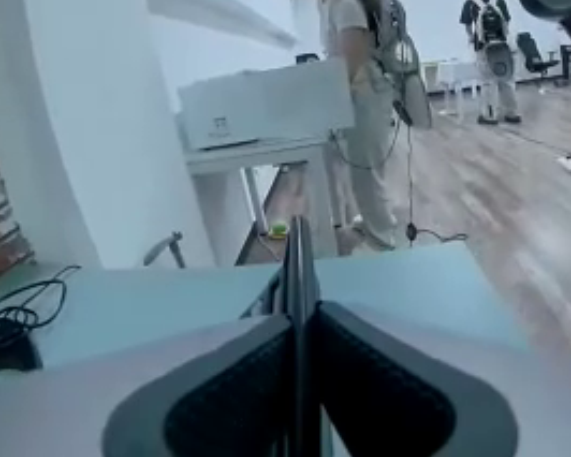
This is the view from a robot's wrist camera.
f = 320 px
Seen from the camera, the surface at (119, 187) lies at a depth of 25 in.
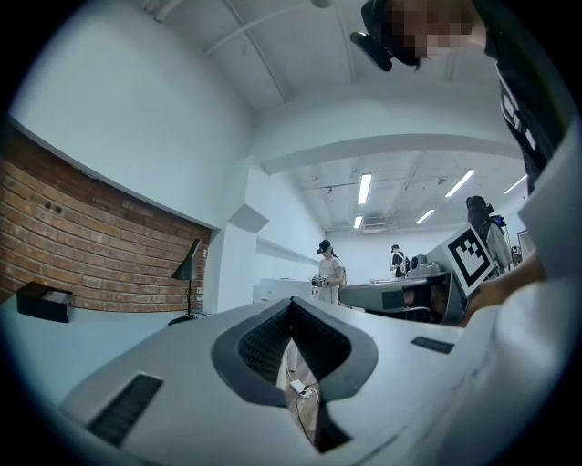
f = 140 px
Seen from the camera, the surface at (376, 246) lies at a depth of 198 in.
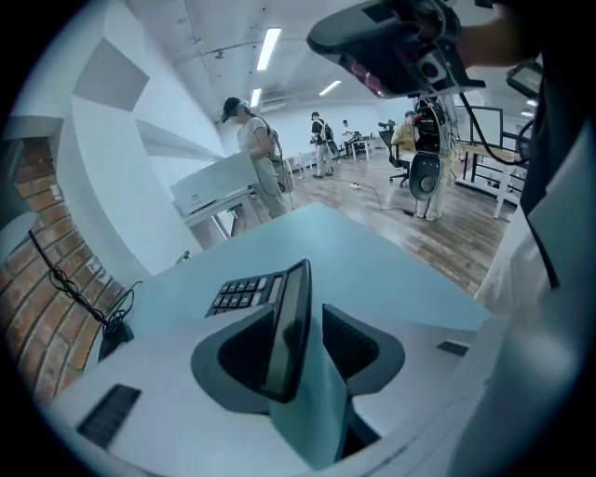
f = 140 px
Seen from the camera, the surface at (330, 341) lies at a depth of 4 in.
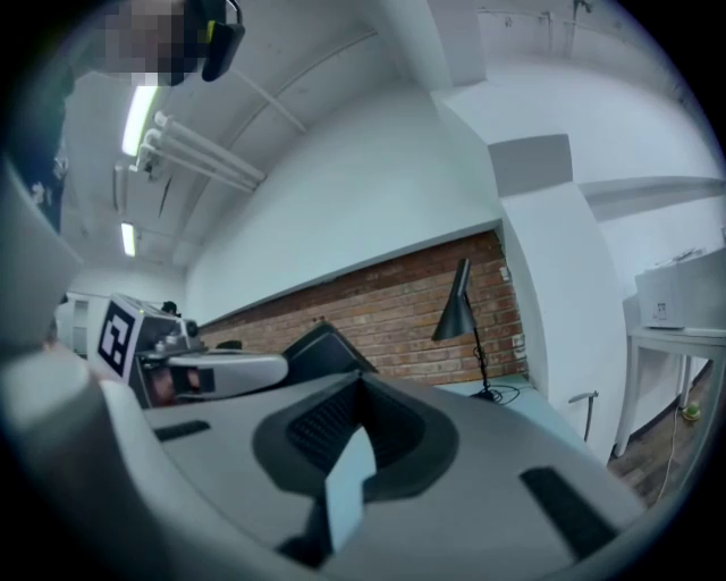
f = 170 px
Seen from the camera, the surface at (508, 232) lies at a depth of 21 in.
